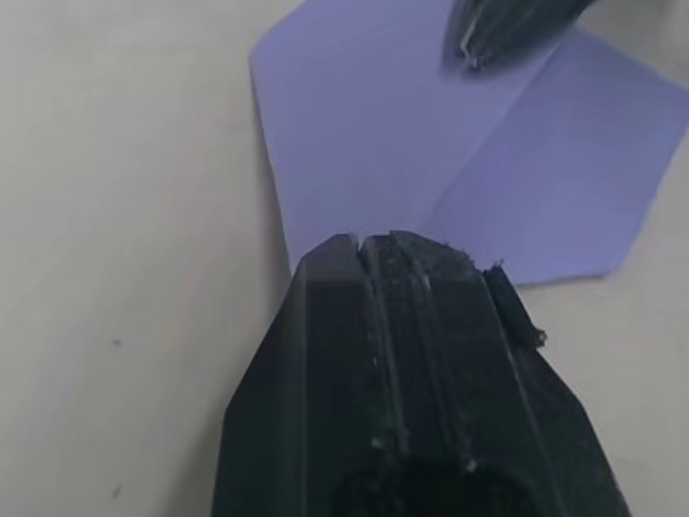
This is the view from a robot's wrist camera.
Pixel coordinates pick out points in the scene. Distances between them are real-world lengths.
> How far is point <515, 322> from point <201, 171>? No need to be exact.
Approx. 0.10 m.
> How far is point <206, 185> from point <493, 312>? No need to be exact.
Approx. 0.10 m.
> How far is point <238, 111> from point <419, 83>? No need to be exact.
Approx. 0.04 m.
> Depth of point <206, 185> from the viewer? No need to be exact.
Approx. 0.15 m.
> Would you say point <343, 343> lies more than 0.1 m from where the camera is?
No.
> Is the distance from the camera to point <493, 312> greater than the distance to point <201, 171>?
No.
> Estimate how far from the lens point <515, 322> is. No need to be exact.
Approx. 0.07 m.
